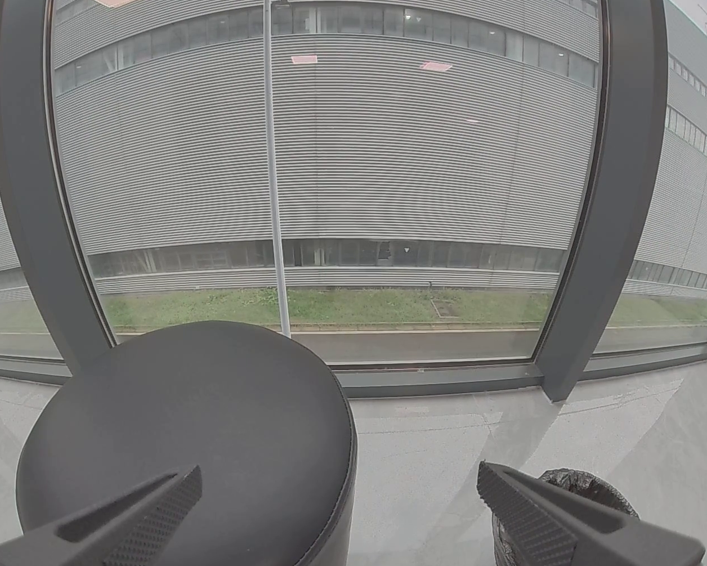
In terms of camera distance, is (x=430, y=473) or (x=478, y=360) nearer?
(x=430, y=473)

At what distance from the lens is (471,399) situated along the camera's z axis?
80.8cm

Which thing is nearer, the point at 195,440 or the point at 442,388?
the point at 195,440

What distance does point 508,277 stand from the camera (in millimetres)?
763

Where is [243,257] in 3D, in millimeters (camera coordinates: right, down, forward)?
(-269, -68, 689)

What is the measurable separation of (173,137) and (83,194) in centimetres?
30.7

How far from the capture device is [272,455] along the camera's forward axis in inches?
7.36

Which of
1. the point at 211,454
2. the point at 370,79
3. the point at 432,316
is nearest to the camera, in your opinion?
the point at 211,454

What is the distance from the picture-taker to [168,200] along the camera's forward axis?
24.06 inches

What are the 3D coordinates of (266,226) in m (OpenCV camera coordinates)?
(-0.206, -0.138, 0.679)

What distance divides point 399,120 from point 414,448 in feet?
2.494

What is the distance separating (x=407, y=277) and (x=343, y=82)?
0.475 meters

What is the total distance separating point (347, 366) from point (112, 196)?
795mm

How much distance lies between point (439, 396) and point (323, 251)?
0.542 meters

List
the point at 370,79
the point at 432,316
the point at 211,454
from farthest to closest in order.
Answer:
the point at 432,316 → the point at 370,79 → the point at 211,454

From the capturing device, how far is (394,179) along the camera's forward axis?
2.108ft

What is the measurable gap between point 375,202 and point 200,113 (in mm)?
434

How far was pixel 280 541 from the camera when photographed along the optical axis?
0.126m

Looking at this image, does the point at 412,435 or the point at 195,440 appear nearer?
the point at 195,440

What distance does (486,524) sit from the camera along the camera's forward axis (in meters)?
0.463

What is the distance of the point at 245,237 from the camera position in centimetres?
67.1

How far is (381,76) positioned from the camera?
54.8 cm

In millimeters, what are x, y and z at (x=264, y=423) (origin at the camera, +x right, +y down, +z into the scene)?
(-73, 114, 214)
